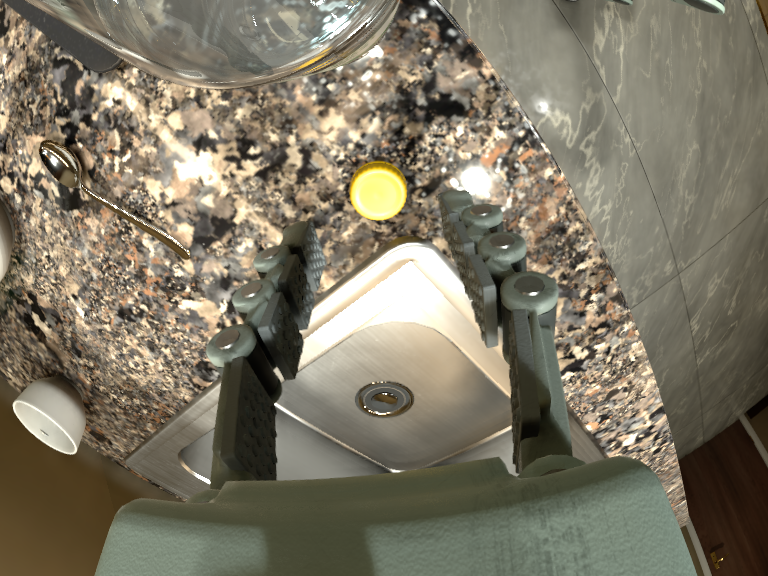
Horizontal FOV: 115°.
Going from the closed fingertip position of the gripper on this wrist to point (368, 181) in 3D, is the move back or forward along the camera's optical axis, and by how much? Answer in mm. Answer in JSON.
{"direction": "forward", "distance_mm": 46}

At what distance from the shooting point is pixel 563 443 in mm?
62

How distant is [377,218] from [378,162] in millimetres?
31

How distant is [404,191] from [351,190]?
0.092 feet

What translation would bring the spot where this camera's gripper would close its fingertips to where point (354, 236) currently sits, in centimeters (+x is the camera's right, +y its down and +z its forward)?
(-1.6, -1.5, 7.8)

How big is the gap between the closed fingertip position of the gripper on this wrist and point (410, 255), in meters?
0.084

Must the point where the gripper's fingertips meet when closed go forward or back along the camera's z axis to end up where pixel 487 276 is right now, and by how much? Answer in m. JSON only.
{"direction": "back", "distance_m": 0.049}

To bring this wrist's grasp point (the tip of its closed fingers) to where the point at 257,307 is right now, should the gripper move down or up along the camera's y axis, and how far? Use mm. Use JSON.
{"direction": "down", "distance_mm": 21}

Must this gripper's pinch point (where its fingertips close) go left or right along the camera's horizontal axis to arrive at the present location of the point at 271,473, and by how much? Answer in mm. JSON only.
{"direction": "left", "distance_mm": 26}

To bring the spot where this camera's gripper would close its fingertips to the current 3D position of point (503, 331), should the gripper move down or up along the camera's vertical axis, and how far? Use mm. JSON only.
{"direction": "down", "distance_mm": 27}

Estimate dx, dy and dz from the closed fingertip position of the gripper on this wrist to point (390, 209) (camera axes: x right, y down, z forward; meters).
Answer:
(0.005, -0.027, 0.055)

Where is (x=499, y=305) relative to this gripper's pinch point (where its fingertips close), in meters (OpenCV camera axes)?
(0.035, 0.021, -0.041)

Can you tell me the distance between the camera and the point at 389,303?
0.828 ft

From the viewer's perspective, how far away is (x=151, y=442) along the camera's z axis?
1.184ft

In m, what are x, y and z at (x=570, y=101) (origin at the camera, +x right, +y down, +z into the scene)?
(0.566, -0.566, 0.972)

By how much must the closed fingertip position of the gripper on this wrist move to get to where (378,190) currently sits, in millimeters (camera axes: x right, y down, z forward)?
(-1, -36, 49)

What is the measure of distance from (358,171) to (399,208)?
3.0 cm

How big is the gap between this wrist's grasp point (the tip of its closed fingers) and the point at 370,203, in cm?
6.1

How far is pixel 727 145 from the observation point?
0.990 m

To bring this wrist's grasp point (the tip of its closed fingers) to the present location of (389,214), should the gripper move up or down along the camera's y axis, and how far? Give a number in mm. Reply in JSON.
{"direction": "up", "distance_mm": 25}
